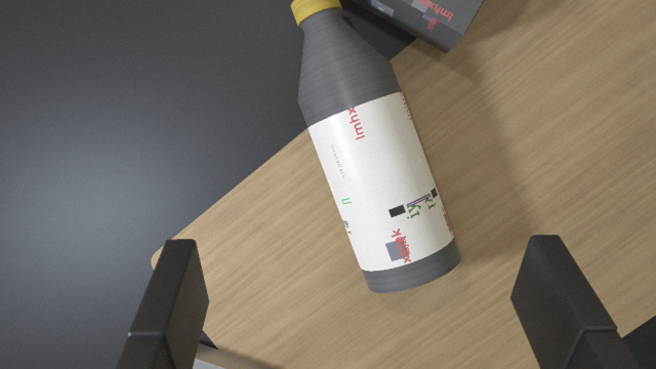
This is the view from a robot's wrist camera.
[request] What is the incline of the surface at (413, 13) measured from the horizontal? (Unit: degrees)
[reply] 90 deg
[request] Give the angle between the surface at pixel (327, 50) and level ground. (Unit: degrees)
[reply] 28 deg
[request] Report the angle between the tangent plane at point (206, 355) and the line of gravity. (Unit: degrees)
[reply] 0 deg
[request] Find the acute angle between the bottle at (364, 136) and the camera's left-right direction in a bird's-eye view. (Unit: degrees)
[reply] 69 deg
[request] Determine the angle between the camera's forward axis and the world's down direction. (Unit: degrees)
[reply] 7 deg
